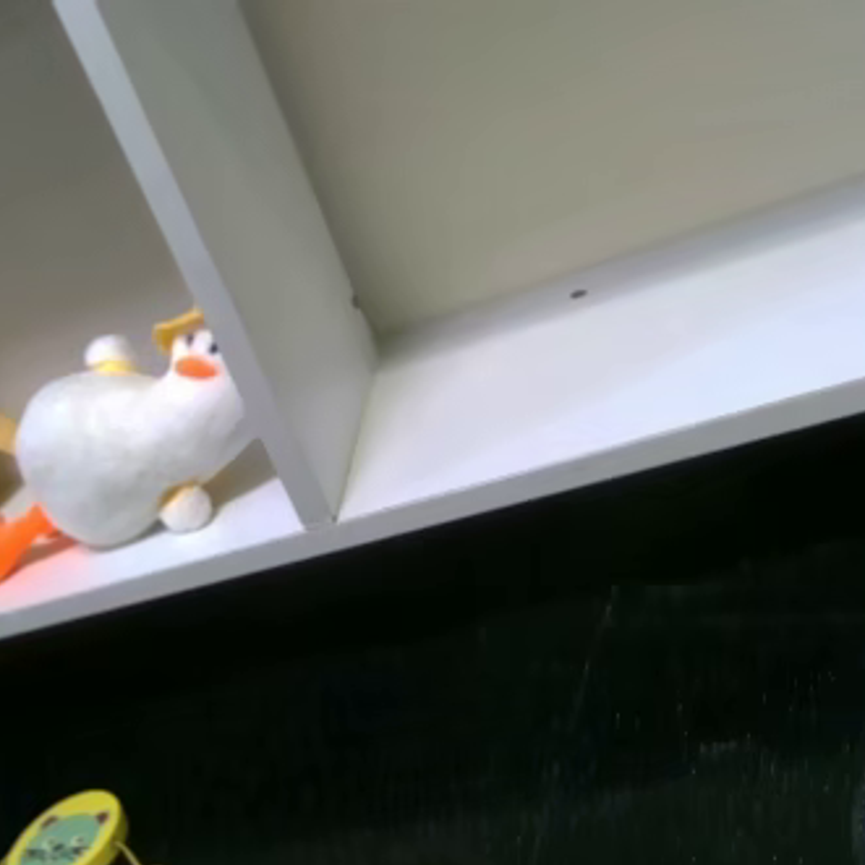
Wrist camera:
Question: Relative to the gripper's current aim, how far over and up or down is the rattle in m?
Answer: Left 0.119 metres, down 0.213 metres.

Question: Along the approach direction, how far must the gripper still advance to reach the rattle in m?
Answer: 0.157 metres.

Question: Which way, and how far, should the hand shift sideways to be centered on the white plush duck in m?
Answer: Left 0.096 metres.

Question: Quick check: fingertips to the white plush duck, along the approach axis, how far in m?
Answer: 0.244 metres.

